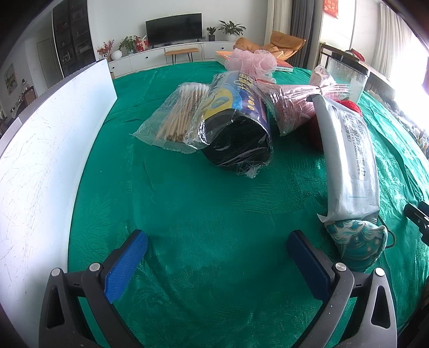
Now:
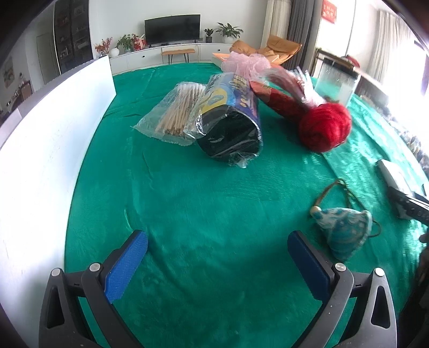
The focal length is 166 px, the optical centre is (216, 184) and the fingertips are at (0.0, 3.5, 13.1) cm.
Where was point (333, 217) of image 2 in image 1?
[348, 231]
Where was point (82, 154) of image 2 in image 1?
[82, 163]
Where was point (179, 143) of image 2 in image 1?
[182, 150]
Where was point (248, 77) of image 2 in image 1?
[254, 75]
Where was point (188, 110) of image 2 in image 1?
[191, 114]
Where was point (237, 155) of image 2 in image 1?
[245, 164]
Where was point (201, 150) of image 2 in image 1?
[206, 158]
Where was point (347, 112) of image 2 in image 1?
[359, 109]
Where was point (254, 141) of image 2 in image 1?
[264, 149]
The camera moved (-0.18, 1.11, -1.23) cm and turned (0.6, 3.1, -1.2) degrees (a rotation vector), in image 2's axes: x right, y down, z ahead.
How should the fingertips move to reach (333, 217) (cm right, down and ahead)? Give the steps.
Match in image 1: (348, 231)
Lens distortion: too large to triangulate
Estimated depth ~ 10.4 cm
Right of the camera ~ 9.1 cm
Down from the camera ~ 2.6 cm
Offset = (right, down, depth) - fingertips = (9.1, 2.6, 10.4) - (0.0, 3.5, 13.1) = (9.1, -0.9, -2.7) cm
Would the fingertips close on that exact spot? no
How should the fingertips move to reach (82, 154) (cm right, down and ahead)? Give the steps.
Match in image 1: (82, 163)
Lens distortion: noticeable, but triangulation still works here
Corrected for the turn = (82, 163) rotated by (-0.6, -3.1, 1.2) degrees = (67, 161)
Parallax in x = 67 - 82 = -15 px
Pixels from centre = 67 - 216 = -149 px
Depth = (focal length * move right - pixels from centre * move ahead) / parallax = (166 * (-0.18) - (-149) * (-1.23)) / (-15) = (-29.88 - 183.27) / (-15) = -213.15 / (-15) = 14.2 cm
Right of the camera ~ -15.5 cm
Down from the camera ~ -3.4 cm
Offset = (right, down, depth) - fingertips = (-15.5, -3.4, 14.2) - (0.0, 3.5, 13.1) = (-15.5, -6.9, 1.1) cm
Would the fingertips close on that exact spot? no
